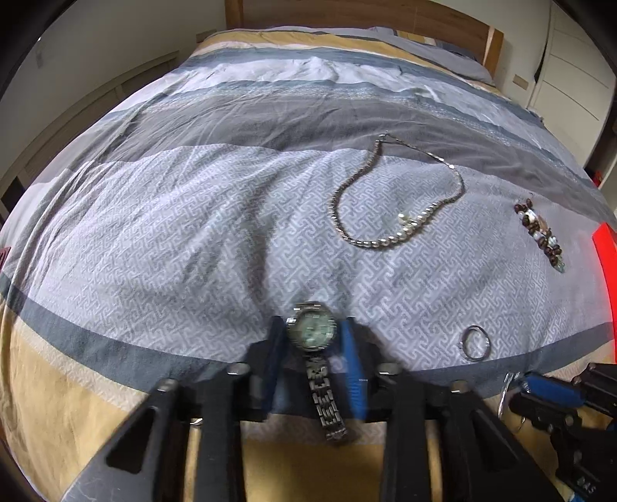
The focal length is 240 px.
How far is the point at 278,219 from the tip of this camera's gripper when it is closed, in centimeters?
6.6

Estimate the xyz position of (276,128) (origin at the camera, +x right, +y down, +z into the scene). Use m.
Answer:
(-0.037, -0.136, 0.210)

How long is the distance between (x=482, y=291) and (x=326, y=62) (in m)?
0.658

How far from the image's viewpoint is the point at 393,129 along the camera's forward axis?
0.224 m

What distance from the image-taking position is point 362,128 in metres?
0.218

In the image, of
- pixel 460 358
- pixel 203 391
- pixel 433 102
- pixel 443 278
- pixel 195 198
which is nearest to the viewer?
pixel 203 391

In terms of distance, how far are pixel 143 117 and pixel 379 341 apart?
0.447m

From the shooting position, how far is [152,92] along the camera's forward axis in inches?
14.59

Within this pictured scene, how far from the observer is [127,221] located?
0.455 ft

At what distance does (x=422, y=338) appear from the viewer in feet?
0.347

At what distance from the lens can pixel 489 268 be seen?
0.419 feet

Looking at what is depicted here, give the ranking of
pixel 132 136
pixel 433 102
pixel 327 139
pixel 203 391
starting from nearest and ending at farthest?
pixel 203 391
pixel 327 139
pixel 132 136
pixel 433 102

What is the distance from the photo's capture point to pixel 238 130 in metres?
0.208

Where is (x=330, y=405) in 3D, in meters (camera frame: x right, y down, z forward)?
(0.008, 0.062, 0.090)

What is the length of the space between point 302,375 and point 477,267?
125 millimetres

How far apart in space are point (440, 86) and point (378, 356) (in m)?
0.739

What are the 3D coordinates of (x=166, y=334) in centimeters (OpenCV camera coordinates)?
(-7.4, 3.6, 9.9)

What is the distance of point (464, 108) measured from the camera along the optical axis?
1.175 ft

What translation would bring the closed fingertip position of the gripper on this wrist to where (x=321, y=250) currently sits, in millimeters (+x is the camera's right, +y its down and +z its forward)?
(4, -42, 1)

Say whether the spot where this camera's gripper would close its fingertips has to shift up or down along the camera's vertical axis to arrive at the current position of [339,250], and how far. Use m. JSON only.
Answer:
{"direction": "up", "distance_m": 0.042}

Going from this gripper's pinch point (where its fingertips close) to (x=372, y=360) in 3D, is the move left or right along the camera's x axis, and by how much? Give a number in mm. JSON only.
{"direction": "right", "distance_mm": 23}

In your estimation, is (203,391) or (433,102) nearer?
(203,391)

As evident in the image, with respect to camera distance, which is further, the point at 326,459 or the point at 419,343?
the point at 419,343

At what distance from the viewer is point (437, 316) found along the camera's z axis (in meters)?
0.112

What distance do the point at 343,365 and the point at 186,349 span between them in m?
0.075

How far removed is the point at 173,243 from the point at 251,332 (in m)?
0.076
